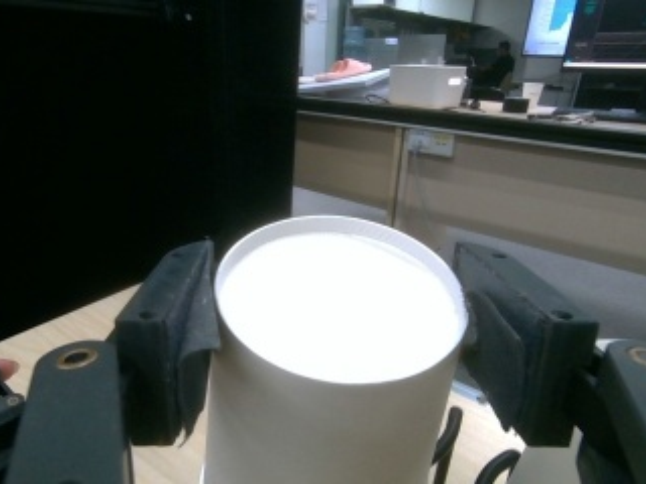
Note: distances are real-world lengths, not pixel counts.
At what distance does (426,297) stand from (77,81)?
1199 mm

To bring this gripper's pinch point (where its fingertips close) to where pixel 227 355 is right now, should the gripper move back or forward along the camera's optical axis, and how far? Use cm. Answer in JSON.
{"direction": "back", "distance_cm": 3.1}

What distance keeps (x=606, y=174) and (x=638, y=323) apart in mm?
702

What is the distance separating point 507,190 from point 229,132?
0.960 meters

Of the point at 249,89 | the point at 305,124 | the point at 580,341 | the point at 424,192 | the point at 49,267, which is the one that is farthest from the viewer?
the point at 305,124

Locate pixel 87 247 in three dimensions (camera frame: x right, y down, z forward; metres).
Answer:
(-0.653, 0.014, 1.172)

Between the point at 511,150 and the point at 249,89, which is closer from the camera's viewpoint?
the point at 249,89

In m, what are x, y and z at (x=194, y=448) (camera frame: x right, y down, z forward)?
(-0.103, 0.167, 0.345)

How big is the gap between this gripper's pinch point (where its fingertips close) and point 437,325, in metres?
0.035

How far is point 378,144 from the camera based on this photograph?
5.832 feet

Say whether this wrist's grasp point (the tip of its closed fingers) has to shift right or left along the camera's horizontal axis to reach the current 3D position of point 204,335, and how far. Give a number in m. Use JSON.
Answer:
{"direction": "left", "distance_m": 0.021}

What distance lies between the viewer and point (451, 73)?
1605 mm

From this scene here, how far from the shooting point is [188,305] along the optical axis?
0.256 feet

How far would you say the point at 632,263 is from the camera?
140.5 cm

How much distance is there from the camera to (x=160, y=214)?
132.6cm

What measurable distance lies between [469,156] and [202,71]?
0.946 metres

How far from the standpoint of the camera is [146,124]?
3.980 feet

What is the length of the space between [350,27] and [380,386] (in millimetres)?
4446

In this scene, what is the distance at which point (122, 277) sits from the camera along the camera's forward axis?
129.0 centimetres

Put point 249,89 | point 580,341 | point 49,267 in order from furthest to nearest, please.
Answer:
point 249,89 > point 49,267 > point 580,341

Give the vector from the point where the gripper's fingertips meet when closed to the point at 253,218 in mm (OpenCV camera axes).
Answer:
(-236, -85, 1350)

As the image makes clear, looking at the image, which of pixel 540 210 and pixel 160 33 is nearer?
pixel 160 33

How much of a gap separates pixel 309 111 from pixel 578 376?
1296mm

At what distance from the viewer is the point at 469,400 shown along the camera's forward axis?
41.7cm

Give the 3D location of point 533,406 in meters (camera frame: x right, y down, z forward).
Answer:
(0.035, 0.027, 0.076)

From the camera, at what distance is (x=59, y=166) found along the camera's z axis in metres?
1.055

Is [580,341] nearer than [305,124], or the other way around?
[580,341]
